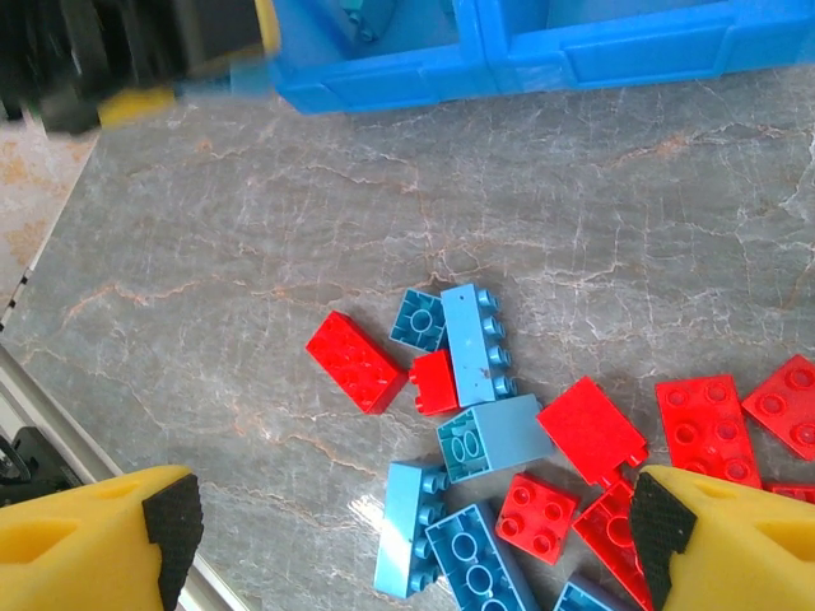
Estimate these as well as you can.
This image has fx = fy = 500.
* **jaw tip to the red lego at (361, 368) distance (millimetres):** 210
